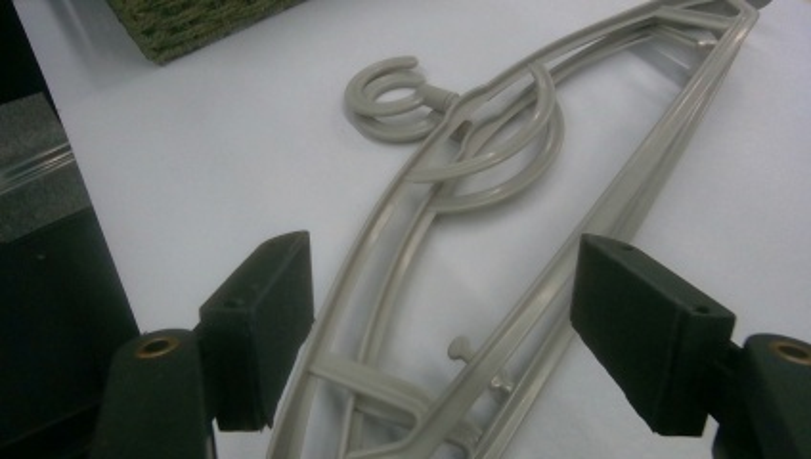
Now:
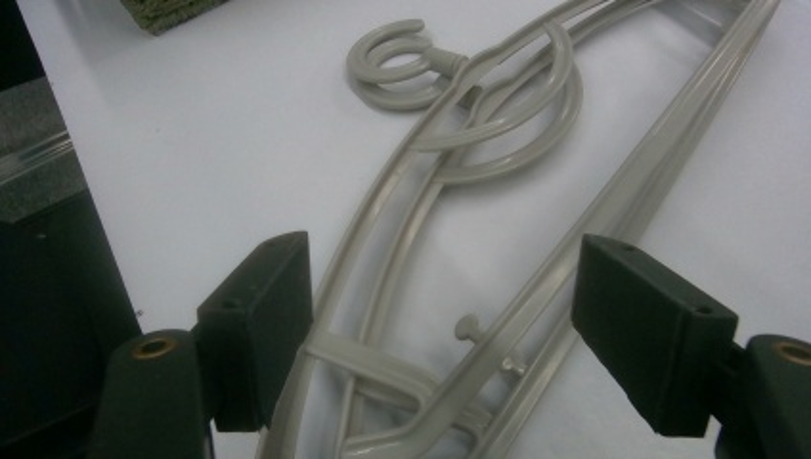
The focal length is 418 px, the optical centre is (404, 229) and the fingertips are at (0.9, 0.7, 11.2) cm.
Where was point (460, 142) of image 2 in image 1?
[452, 174]
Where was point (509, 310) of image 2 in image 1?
[500, 330]
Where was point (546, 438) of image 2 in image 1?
[532, 452]
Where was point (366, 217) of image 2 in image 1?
[364, 243]
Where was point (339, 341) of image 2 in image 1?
[339, 360]
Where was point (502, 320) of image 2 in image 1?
[492, 339]
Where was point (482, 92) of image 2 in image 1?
[472, 127]
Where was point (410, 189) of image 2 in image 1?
[405, 217]
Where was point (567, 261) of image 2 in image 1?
[553, 282]
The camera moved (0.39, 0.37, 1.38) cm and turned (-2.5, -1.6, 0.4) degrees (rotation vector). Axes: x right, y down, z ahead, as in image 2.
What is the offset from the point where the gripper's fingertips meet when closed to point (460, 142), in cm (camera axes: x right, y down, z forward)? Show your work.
Match in image 1: (452, 174)
Lens distortion: small
With the camera's turn undone = (452, 174) rotated by (2.5, 1.6, -0.4) degrees = (464, 155)
Disparity in y = 155 − 142 = 13 px
Pixels from centre = 155 − 229 = -74 px
Depth = (focal length × move down − pixels from centre × move ahead) ÷ disparity = (418 × 0.37 − (-74) × 1.38) ÷ 13 = (154.66 − (-102.12)) ÷ 13 = 256.78 ÷ 13 = 19.8 cm
Right of the camera = (x − centre x) × depth ÷ focal length = (460 − 404) × 19.8 ÷ 418 = 2.7 cm
Down from the camera = (y − centre y) × depth ÷ focal length = (142 − 229) × 19.8 ÷ 418 = -4.1 cm
From the fingertips = (right, down, depth) − fingertips = (2.7, -4.1, 19.8) − (0.9, 0.7, 11.2) = (1.8, -4.8, 8.6) cm
Would closing now pinch that exact spot? no
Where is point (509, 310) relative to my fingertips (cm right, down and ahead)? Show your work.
Match in image 1: (500, 330)
Lens distortion: small
With the camera's turn undone = (500, 330) rotated by (2.5, 1.6, -0.4) degrees = (512, 311)
Disparity in x = 512 − 509 = 3 px, too small to triangulate
Depth ≈ 16.0 cm
Right of the camera = (x − centre x) × depth ÷ focal length = (509 − 404) × 16.0 ÷ 418 = 4.0 cm
Down from the camera = (y − centre y) × depth ÷ focal length = (310 − 229) × 16.0 ÷ 418 = 3.1 cm
From the fingertips = (right, down, depth) − fingertips = (4.0, 3.1, 16.0) − (0.9, 0.7, 11.2) = (3.1, 2.4, 4.8) cm
Would closing now pinch that exact spot? no
